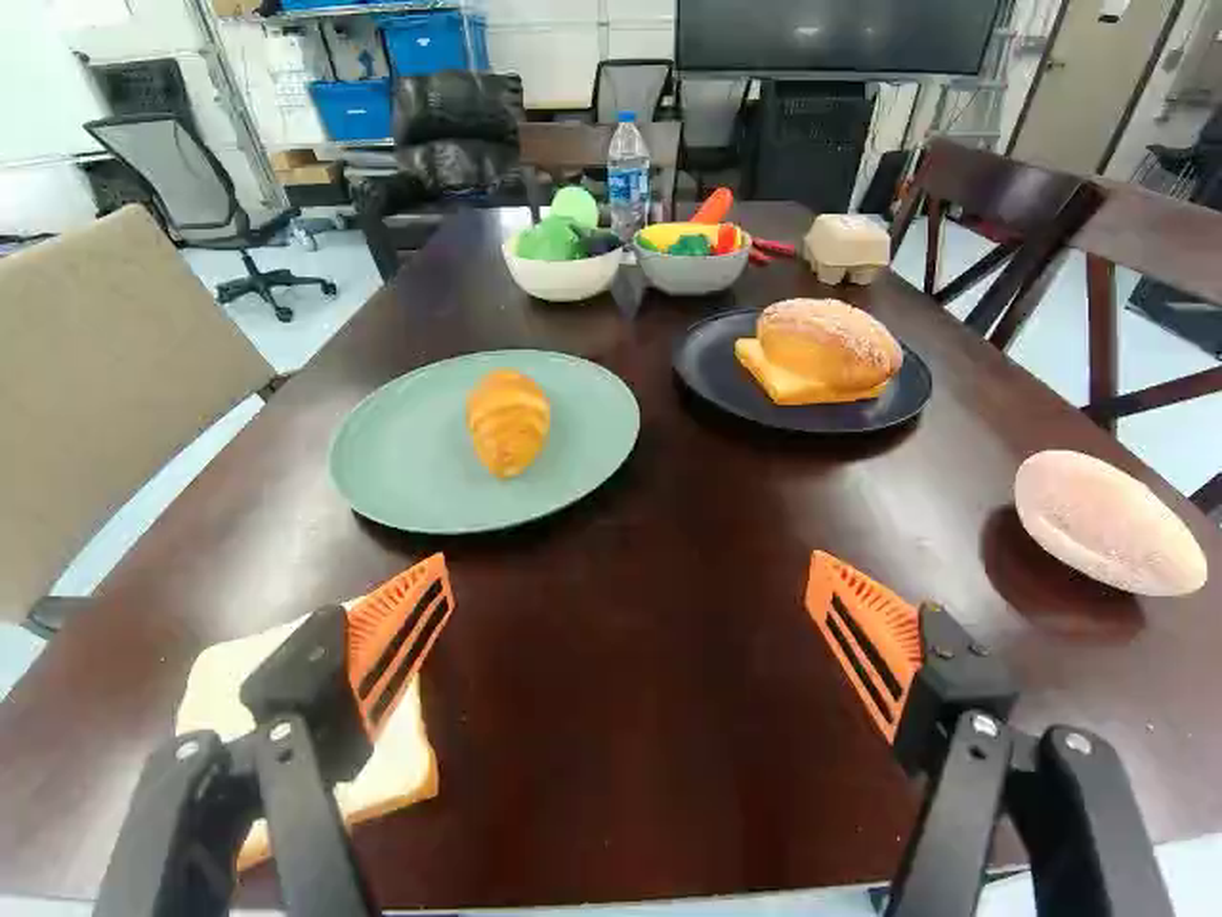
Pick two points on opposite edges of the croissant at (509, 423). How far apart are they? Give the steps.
Real size ≈ 6.2 cm
Edges: (468, 423), (548, 423)
Size in pixels = 548 − 468 = 80 px
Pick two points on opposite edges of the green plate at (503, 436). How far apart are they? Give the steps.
Real size ≈ 24.4 cm
Edges: (333, 475), (637, 407)
Size in pixels = √((637 − 333)² + (475 − 407)²) = 312 px
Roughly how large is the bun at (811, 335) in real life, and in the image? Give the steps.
Real size ≈ 12.8 cm
Edges: (762, 315), (897, 370)
Size in pixels = √((897 − 762)² + (370 − 315)²) = 146 px
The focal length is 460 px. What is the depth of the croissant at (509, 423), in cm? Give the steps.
Depth = focal length × real size ÷ size in pixels = 460 × 6.2 ÷ 80 = 35.6 cm
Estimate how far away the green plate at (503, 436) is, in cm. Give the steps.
Depth = focal length × real size ÷ size in pixels = 460 × 24.4 ÷ 312 = 36.0 cm
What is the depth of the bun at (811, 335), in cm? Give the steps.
Depth = focal length × real size ÷ size in pixels = 460 × 12.8 ÷ 146 = 40.3 cm
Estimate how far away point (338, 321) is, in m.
2.359
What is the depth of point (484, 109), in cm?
229.7
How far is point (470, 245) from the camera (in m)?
0.786
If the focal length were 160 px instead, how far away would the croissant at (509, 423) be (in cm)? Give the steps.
Depth = focal length × real size ÷ size in pixels = 160 × 6.2 ÷ 80 = 12.4 cm
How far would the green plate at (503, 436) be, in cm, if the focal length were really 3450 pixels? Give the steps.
Depth = focal length × real size ÷ size in pixels = 3450 × 24.4 ÷ 312 = 269.8 cm
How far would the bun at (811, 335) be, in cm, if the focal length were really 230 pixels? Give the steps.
Depth = focal length × real size ÷ size in pixels = 230 × 12.8 ÷ 146 = 20.2 cm
